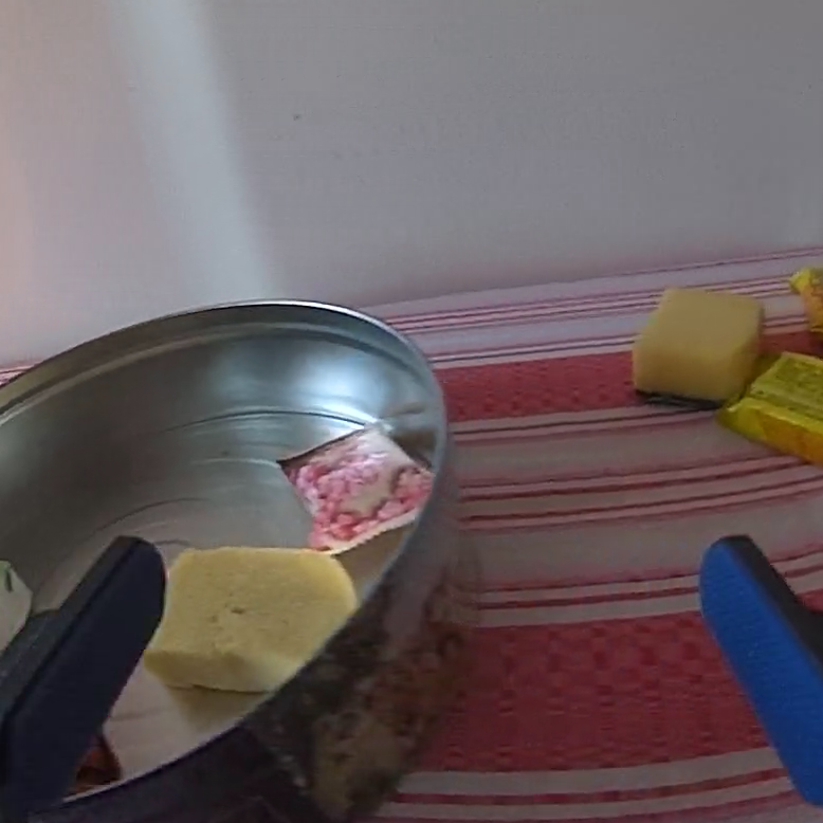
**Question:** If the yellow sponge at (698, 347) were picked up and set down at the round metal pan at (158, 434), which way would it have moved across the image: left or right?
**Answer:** left

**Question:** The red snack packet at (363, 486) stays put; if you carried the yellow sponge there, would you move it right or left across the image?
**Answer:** left

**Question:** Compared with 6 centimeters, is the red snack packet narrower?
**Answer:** Yes.

